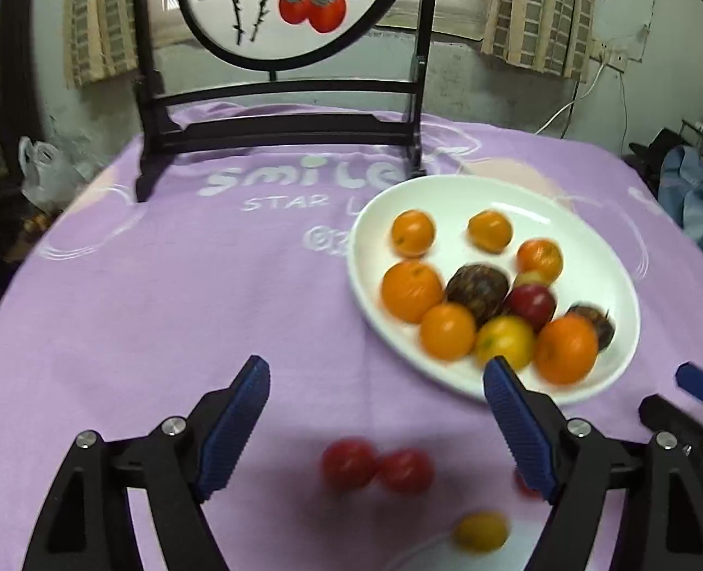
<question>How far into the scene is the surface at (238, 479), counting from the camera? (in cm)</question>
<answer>16.1</answer>
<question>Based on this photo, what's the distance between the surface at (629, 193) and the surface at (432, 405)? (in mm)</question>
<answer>456</answer>
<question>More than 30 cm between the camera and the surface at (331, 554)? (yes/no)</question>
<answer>No.</answer>
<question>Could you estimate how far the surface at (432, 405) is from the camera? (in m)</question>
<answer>0.196</answer>
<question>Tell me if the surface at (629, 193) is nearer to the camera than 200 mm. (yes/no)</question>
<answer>No.</answer>
